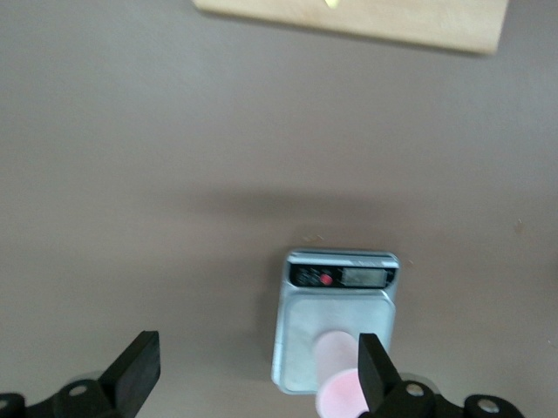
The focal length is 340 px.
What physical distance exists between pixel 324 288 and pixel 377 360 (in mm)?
302

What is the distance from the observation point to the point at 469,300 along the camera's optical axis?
0.484 m

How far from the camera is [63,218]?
38.2cm

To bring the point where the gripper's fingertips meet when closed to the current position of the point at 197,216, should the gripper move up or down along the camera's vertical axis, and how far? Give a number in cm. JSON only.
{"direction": "up", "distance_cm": 5.8}

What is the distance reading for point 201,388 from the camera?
47.2 cm

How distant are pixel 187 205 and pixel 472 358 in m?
0.481

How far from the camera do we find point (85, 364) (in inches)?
17.27

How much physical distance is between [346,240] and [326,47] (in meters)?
0.229

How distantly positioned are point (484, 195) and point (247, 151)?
31.3cm

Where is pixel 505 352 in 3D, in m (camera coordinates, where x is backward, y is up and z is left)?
(-0.521, -0.217, -0.348)

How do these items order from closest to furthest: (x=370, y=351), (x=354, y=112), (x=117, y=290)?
(x=370, y=351)
(x=354, y=112)
(x=117, y=290)

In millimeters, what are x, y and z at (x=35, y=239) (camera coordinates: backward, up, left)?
(-385, -30, 284)

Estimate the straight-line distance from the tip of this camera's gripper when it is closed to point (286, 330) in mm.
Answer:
273

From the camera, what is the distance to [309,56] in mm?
366

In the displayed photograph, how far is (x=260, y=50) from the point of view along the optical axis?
359 mm

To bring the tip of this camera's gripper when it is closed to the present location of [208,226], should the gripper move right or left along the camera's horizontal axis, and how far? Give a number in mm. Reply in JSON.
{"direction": "left", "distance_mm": 77}

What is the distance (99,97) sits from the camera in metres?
0.352

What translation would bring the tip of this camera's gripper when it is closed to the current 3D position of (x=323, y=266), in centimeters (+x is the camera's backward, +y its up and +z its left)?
(-25.0, -0.4, -6.1)

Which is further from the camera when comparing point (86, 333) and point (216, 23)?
point (86, 333)

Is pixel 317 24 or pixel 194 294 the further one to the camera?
pixel 194 294

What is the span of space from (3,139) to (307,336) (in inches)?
16.04

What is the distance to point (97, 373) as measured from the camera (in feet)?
1.448

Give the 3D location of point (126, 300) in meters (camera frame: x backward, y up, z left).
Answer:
(-0.420, -0.110, 0.194)

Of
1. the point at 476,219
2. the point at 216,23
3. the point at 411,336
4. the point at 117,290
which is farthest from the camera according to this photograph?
the point at 411,336

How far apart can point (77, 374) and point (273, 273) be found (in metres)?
0.292

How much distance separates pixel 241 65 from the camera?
1.183ft

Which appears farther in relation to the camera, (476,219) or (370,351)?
(476,219)
